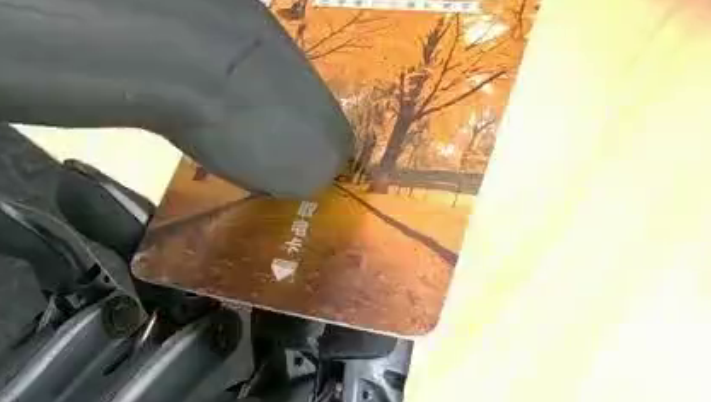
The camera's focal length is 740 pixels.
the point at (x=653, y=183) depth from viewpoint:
20 inches
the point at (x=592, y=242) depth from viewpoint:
20 inches
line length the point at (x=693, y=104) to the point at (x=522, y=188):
6 inches
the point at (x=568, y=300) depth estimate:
20 inches
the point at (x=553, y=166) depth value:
19 inches
